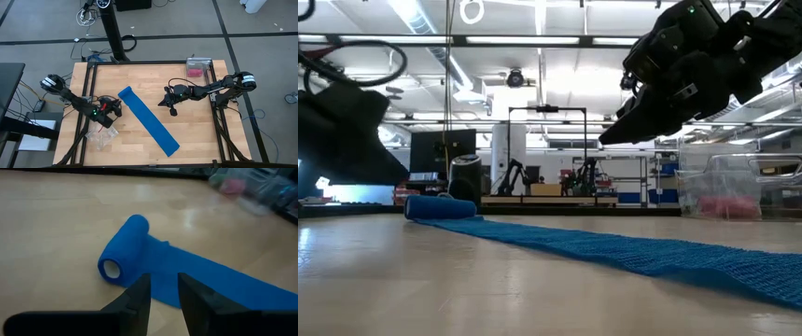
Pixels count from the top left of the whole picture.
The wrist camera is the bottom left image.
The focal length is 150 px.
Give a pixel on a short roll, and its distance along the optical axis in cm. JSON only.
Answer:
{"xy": [122, 254], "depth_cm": 14.9}

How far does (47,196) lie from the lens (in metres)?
0.234

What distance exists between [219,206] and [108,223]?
1.135ft

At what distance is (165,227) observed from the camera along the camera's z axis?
0.900ft

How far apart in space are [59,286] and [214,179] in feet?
1.924

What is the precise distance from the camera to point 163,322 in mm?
151

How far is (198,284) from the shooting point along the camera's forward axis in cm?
8.4

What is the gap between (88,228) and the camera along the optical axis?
212 mm

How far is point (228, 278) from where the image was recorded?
229 millimetres

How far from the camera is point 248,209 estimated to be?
1.650 ft

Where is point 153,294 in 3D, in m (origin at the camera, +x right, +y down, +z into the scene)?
(0.006, 0.047, 0.169)

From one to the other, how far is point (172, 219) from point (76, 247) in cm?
19.1

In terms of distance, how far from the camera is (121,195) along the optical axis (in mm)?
308

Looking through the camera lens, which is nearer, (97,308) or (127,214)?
(97,308)

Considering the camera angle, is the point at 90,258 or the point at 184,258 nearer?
the point at 90,258

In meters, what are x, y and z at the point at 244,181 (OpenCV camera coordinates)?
(0.360, -0.267, 0.567)

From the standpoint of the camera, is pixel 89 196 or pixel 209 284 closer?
pixel 209 284

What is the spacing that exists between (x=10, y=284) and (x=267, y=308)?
0.304 metres
